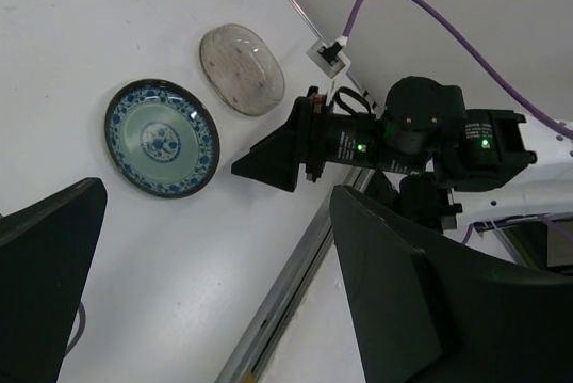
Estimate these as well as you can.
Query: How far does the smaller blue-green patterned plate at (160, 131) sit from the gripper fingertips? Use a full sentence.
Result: The gap from the gripper tips to the smaller blue-green patterned plate is around 373 millimetres.
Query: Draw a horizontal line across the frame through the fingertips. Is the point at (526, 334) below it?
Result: Yes.
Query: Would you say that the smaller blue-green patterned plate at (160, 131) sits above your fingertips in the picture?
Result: Yes.
